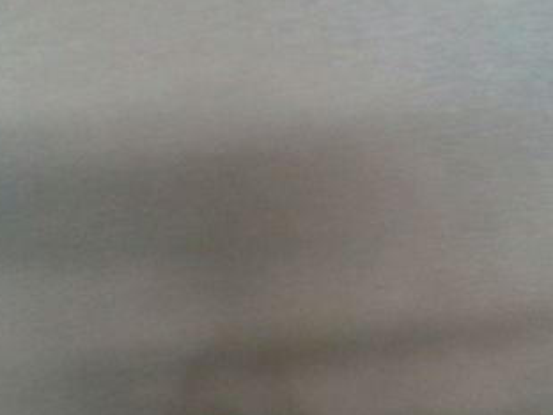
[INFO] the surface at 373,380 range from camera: 146 mm.
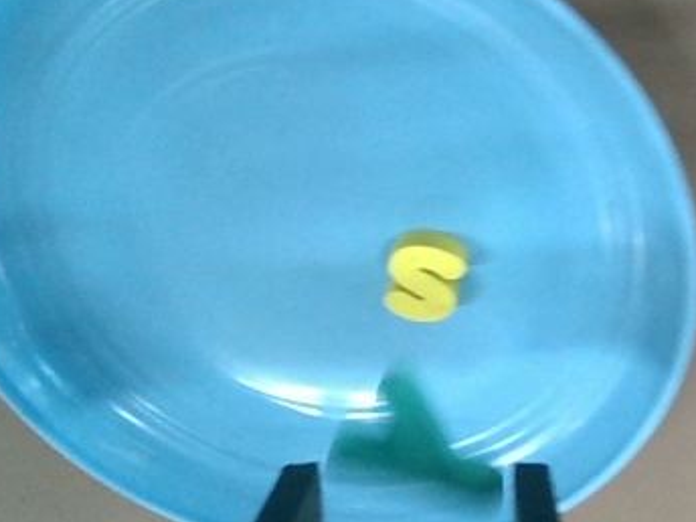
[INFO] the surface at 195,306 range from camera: 233 mm.
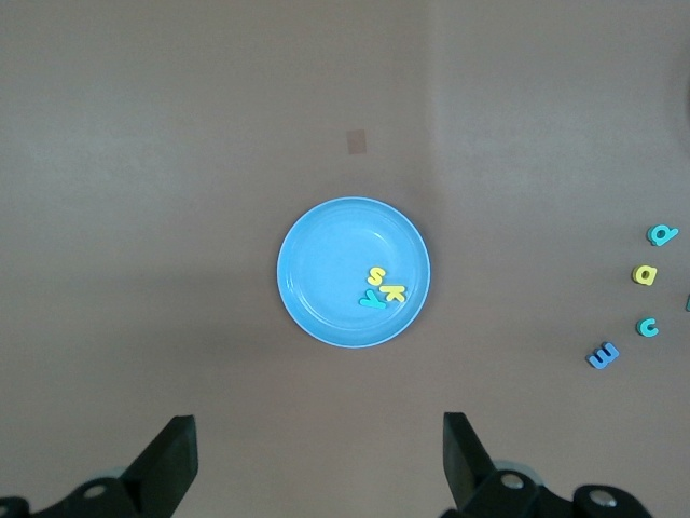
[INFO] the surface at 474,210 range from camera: 546 mm.
